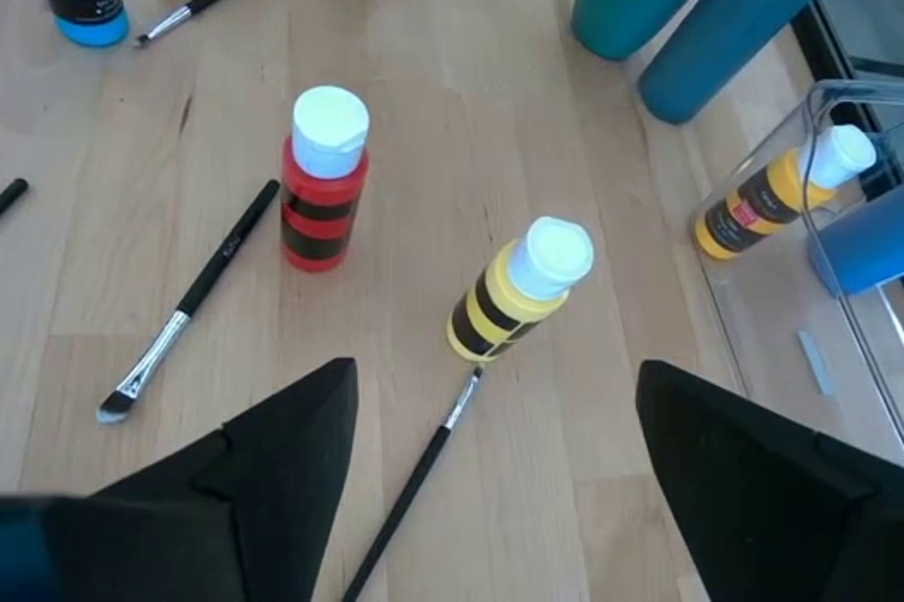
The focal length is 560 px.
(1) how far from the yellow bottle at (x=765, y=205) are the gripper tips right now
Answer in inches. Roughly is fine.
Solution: 10 inches.
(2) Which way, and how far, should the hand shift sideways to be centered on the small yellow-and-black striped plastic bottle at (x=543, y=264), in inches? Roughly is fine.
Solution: 1 inch to the right.
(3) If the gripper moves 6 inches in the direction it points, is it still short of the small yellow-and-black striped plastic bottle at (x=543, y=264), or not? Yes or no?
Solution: No.
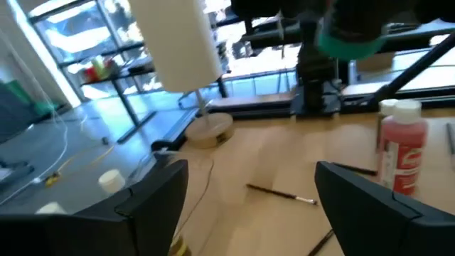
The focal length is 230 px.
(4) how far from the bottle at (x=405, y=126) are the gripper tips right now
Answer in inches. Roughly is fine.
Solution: 11 inches.
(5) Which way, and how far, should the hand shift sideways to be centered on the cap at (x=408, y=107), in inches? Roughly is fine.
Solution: 8 inches to the right.
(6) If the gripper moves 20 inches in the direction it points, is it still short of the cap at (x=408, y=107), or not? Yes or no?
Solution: No.
